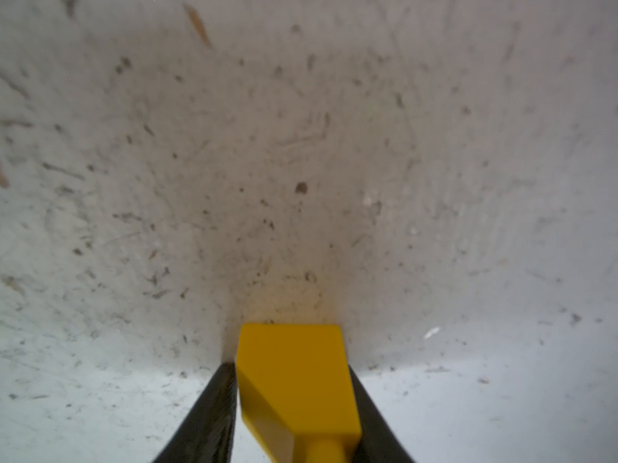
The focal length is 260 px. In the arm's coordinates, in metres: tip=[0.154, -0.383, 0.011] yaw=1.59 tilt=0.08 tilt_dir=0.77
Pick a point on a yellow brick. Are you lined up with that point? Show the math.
Yellow brick: at (297, 386)
Going straight down, the gripper lands at: (285, 375)
Error right in the picture ~ 0.002 m
Error up in the picture ~ 0.024 m, after correcting for the viewing angle (in raw pixels, the point is below the landing spot)
Picture right, in the arm's axes = (cos(yaw), sin(yaw)) = (cos(1.59), sin(1.59)) = (-0.019, 1.000)
Picture up, in the arm's axes = (-sin(yaw), cos(yaw)) = (-1.000, -0.019)
Move = error right * picture right + error up * picture up = 0.002 * (-0.019, 1.000) + 0.024 * (-1.000, -0.019) = (-0.024, 0.002) m
Goal = tip + move = (0.154, -0.383) + (-0.024, 0.002) = (0.130, -0.381) m
Length of the move = sqrt((-0.024)**2 + 0.002**2) = 0.024 m
Lined up (within 0.02 m)? 0.024 >= 0.02, so no
